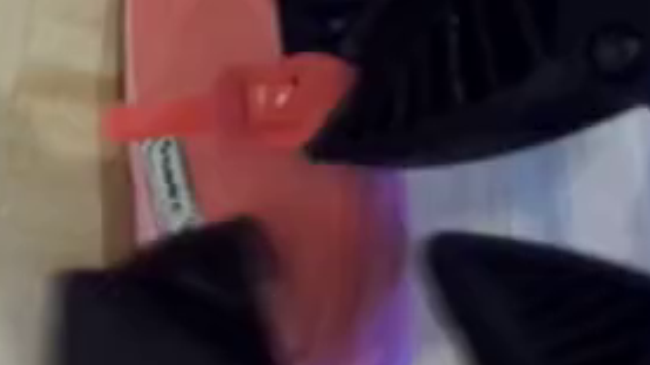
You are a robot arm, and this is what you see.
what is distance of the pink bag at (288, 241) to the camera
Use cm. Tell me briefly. From the viewpoint of this photo, the pink bag at (288, 241) is 20.5 cm away.
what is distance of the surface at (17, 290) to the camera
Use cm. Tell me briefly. From the viewpoint of this photo, the surface at (17, 290) is 24.5 cm away.
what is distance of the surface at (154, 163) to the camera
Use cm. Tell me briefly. From the viewpoint of this photo, the surface at (154, 163) is 23.0 cm away.
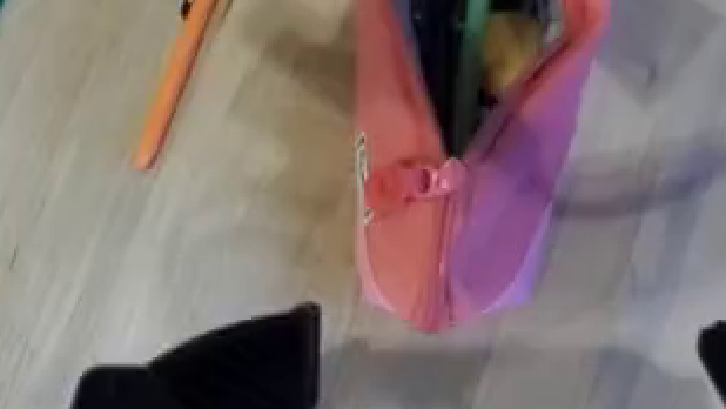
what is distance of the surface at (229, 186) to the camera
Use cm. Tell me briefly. From the viewpoint of this photo, the surface at (229, 186) is 42.3 cm away.
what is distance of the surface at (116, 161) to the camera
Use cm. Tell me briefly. From the viewpoint of this photo, the surface at (116, 161) is 43.1 cm away.
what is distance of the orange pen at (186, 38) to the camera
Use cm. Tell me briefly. From the viewpoint of this photo, the orange pen at (186, 38) is 43.8 cm away.
